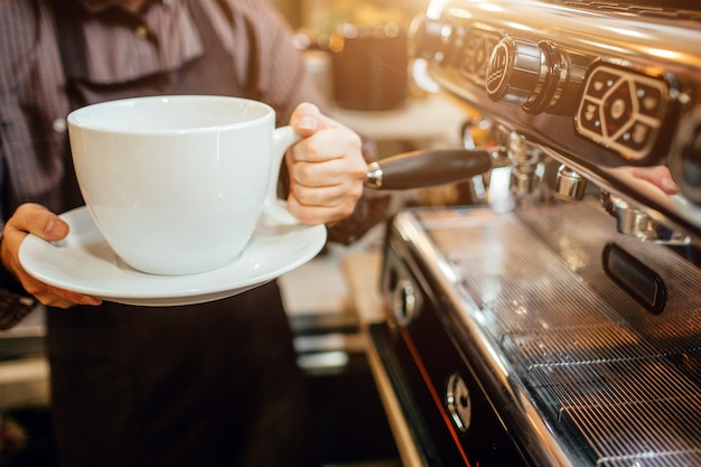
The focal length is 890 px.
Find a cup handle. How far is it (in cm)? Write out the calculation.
Position in the image: (271, 196)
Edge pixels: (276, 223), (282, 127)
Span in pixels = √((282 − 276)² + (223 − 127)²) = 96 px
Actual span ≈ 8.6 cm
Depth = focal length × actual span ÷ span in pixels = 890 × 8.6 ÷ 96 = 79.7 cm
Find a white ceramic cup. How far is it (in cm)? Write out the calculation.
Position in the image: (178, 176)
Edge pixels: (75, 169), (277, 180)
Span in pixels = √((277 − 75)² + (180 − 169)²) = 202 px
Actual span ≈ 15.7 cm
Depth = focal length × actual span ÷ span in pixels = 890 × 15.7 ÷ 202 = 69.2 cm
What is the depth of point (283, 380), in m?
1.02
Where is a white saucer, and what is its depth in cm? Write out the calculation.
Position in the image: (151, 289)
Edge pixels: (24, 267), (315, 255)
Span in pixels = √((315 − 24)² + (267 − 255)²) = 291 px
Actual span ≈ 23.6 cm
Depth = focal length × actual span ÷ span in pixels = 890 × 23.6 ÷ 291 = 72.2 cm
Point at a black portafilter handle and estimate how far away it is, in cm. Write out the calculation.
Position in the image: (427, 168)
Edge pixels: (365, 178), (491, 160)
Span in pixels = √((491 − 365)² + (178 − 160)²) = 127 px
Actual span ≈ 11.6 cm
Depth = focal length × actual span ÷ span in pixels = 890 × 11.6 ÷ 127 = 81.3 cm
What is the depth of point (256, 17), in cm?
102.2
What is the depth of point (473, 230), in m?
0.97
